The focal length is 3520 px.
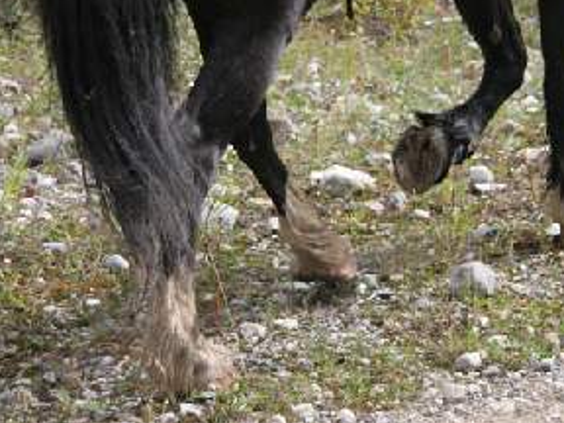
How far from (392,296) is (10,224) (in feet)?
6.96

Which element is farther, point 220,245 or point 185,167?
point 220,245

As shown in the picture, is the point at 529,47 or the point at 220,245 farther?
the point at 529,47

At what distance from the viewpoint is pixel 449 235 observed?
41.9 ft

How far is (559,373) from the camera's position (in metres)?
10.1

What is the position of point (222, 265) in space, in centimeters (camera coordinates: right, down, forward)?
(-21, 19, 1228)

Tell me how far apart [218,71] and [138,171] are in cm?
51

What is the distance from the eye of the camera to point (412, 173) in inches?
473

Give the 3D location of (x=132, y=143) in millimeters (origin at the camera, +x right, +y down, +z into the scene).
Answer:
(-380, -172, 8957)

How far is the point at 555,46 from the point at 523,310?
1756 millimetres

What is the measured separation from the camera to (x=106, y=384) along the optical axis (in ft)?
32.6

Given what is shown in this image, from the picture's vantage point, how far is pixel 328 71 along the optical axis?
17.3 meters

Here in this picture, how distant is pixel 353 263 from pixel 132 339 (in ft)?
4.50

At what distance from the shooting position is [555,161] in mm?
12848

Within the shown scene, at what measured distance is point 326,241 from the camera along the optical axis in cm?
1169

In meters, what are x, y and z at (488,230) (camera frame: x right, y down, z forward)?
(0.76, 0.07, 12.95)

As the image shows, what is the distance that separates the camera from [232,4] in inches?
370

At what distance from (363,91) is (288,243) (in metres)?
5.02

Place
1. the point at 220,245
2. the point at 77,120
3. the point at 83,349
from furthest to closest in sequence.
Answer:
the point at 220,245, the point at 83,349, the point at 77,120

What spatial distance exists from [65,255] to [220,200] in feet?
3.98

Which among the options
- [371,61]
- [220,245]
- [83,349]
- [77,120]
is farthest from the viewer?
[371,61]

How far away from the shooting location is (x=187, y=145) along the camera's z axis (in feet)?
30.3

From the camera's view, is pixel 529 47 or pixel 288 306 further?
pixel 529 47
